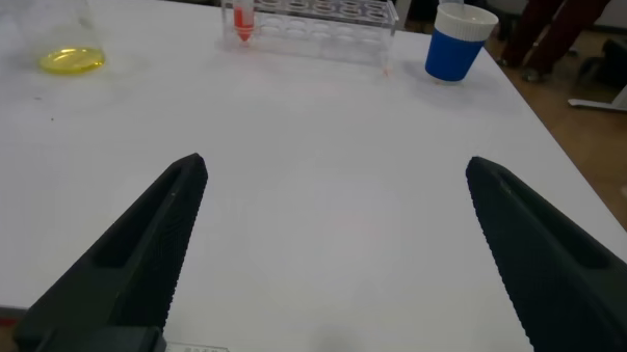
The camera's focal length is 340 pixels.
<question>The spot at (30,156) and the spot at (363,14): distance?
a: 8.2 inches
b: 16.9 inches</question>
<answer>b</answer>
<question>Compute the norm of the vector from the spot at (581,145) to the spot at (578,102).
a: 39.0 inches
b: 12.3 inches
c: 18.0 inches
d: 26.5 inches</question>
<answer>c</answer>
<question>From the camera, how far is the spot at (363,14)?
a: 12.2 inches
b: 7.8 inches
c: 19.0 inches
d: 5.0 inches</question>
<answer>c</answer>
